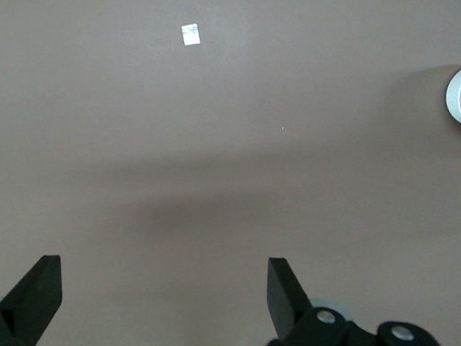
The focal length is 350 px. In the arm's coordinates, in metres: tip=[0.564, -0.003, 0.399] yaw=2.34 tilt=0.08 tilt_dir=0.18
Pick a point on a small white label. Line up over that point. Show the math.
Small white label: at (190, 30)
Spot straight below the gripper: (192, 132)
Gap right in the image ≈ -0.001 m
Gap up in the image ≈ 0.160 m
Image right, in the arm's axes = (cos(yaw), sin(yaw)) = (cos(2.34), sin(2.34)) = (-0.696, 0.718)
Image up, in the arm's axes = (-sin(yaw), cos(yaw)) = (-0.718, -0.696)
Move = gap right * image right + gap up * image up = -0.001 * (-0.696, 0.718) + 0.160 * (-0.718, -0.696) = (-0.114, -0.112) m
Target = tip + move = (0.564, -0.003) + (-0.114, -0.112) = (0.450, -0.115) m
Length of the move = sqrt((-0.114)^2 + (-0.112)^2) = 0.160 m
Lined up before the move (within 0.02 m)? 0.160 >= 0.02, so no
